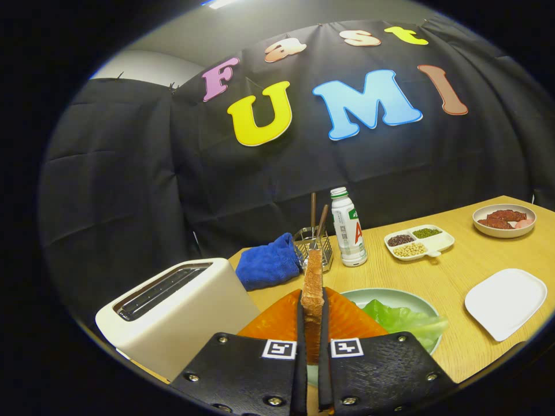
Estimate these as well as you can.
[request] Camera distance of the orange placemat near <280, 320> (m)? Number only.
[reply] 0.091
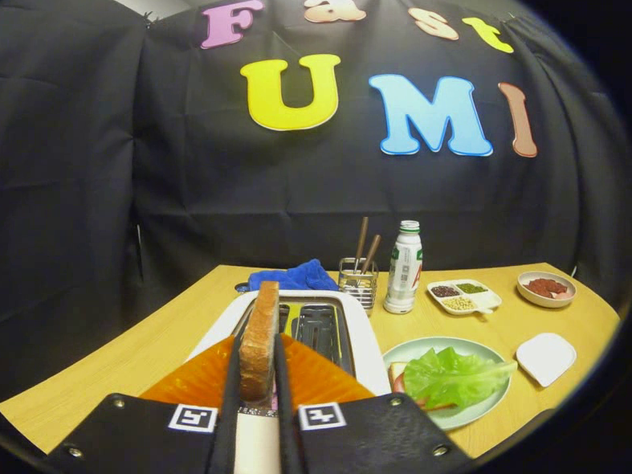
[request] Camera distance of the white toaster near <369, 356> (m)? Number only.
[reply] 0.146
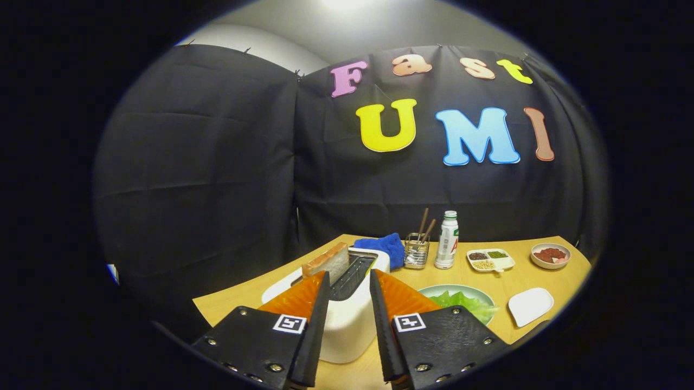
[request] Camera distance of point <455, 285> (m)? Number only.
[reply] 0.311
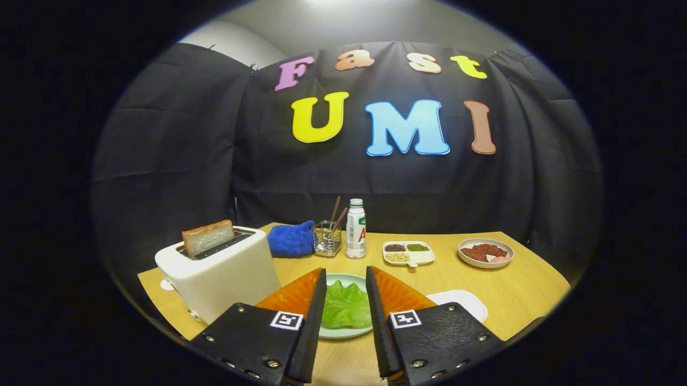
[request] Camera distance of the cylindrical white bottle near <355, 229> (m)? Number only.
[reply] 0.481
